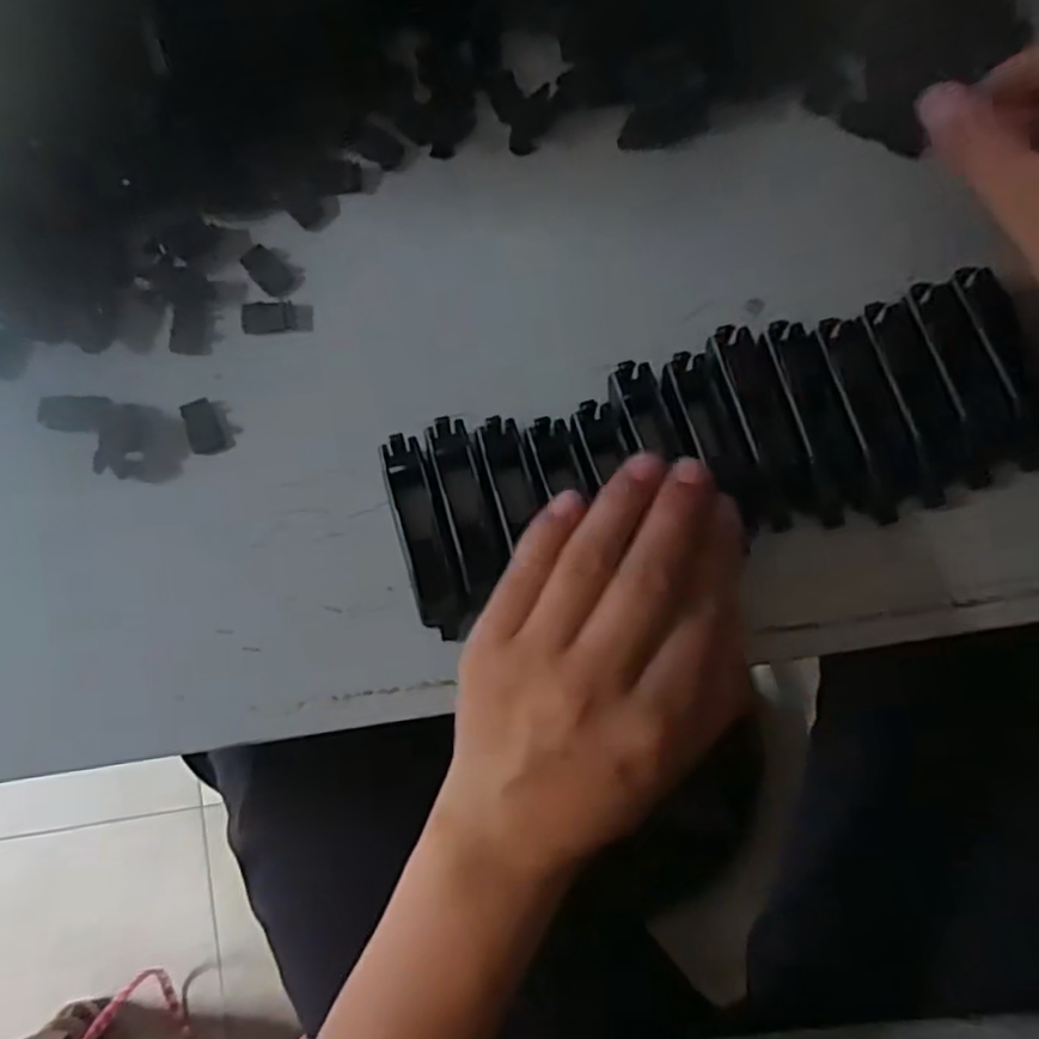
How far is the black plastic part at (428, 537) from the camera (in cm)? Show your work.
Endpoints: (400, 433), (452, 640)
True size ≈ 7.8 cm
Size in pixels = √((452 - 400)² + (640 - 433)²) = 213 px
Focal length ≈ 760 px
Distance from the camera = focal length × true size / size in pixels = 760 × 7.8 / 213 = 27.8 cm
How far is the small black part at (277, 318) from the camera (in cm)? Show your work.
Endpoints: (240, 319), (313, 316)
True size ≈ 2.9 cm
Size in pixels = √((313 - 240)² + (319 - 316)²) = 73 px
Distance from the camera = focal length × true size / size in pixels = 760 × 2.9 / 73 = 30.2 cm
